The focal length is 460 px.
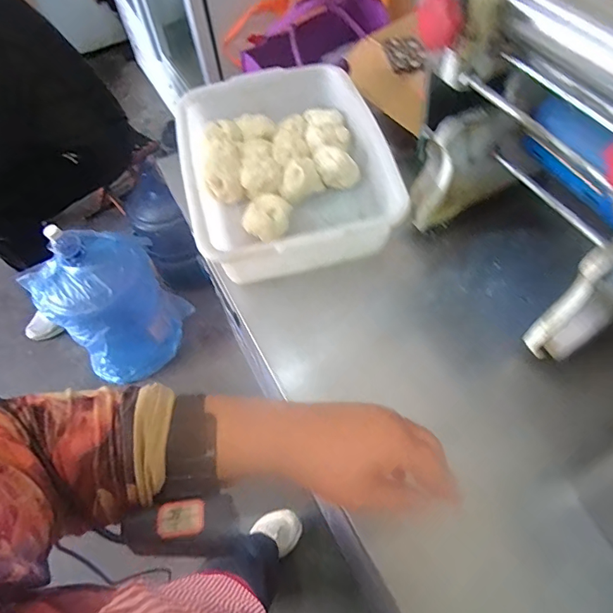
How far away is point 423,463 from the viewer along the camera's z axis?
30.6 cm

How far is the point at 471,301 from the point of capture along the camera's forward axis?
603mm

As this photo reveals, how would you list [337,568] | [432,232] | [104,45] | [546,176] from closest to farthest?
[546,176], [432,232], [337,568], [104,45]

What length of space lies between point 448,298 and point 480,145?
19.4 centimetres

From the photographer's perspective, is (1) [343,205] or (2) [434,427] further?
(1) [343,205]

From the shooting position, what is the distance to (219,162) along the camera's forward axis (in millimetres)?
671

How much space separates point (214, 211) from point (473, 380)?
0.447 meters

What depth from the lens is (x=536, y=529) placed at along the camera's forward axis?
505 millimetres

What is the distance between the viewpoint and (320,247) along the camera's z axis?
56.3cm

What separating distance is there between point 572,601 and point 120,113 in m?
1.454

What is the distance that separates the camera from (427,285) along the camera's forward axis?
62.8 cm

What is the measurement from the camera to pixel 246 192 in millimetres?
694

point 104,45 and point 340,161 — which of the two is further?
point 104,45

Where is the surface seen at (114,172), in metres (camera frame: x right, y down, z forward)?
(-0.602, -0.421, 1.449)

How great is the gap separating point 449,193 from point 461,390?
0.257 metres

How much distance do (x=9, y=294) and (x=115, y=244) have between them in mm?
640

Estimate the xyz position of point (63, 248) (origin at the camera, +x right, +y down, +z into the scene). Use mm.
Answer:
(-578, -138, 1097)

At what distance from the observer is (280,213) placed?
64.7cm

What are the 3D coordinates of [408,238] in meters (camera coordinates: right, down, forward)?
(0.152, -0.102, 0.689)

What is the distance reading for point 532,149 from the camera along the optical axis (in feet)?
1.874

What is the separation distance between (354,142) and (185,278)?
2.997 feet

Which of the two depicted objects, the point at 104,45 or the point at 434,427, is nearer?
the point at 434,427

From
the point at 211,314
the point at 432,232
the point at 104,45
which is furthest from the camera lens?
the point at 104,45
